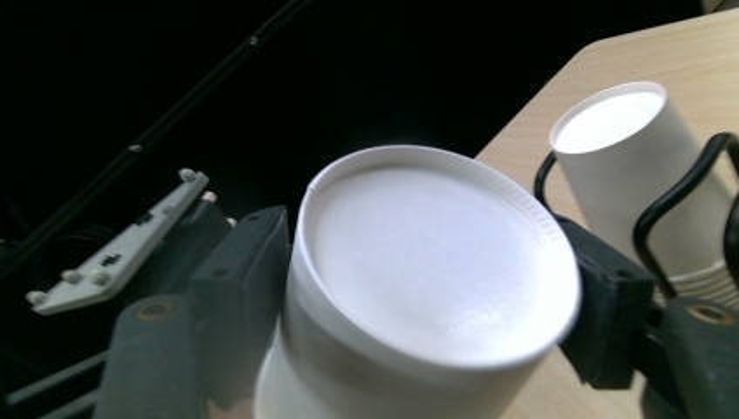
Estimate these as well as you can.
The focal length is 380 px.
what's the real distance the surface at (387, 281) to the surface at (635, 75)
In cm, please. Format: JSON Answer: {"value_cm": 53.5}
what's the real distance the surface at (549, 398) to the surface at (572, 215)
In cm, please. Format: JSON Answer: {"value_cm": 17.9}
what's the real distance the surface at (408, 266) to the surface at (612, 374)
In cm, please. Format: JSON Answer: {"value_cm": 4.4}
Who is nearer to the camera, the surface at (635, 75) or the surface at (612, 374)? Format: JSON Answer: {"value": "surface at (612, 374)"}
Tell me the distance from the viewpoint to the surface at (408, 266). In cm, please. Format: JSON Answer: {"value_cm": 8.0}
How far does the camera sit from the surface at (387, 281)? In cm, please. Format: JSON Answer: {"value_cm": 7.7}
Camera distance of the surface at (572, 215)? In cm, please. Format: JSON Answer: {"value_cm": 36.7}
How far back from the lens is the surface at (738, 264)? In cm, please. Format: JSON Answer: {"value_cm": 13.7}
